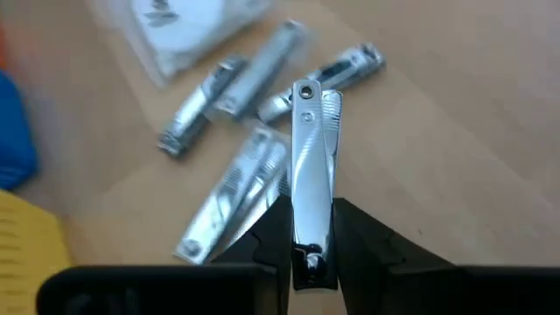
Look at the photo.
What's the camera's distance to point x=148, y=152?

It's about 17.3 cm away.

Compare the depth of point x=105, y=143 and point x=545, y=56. Which is farther?

That would be point x=105, y=143.

For this image, determine the depth of point x=458, y=180.

It's 13.6 cm away.

As seen in the photo, which lies farther from the camera: point x=509, y=190 or point x=129, y=220?

That would be point x=129, y=220.

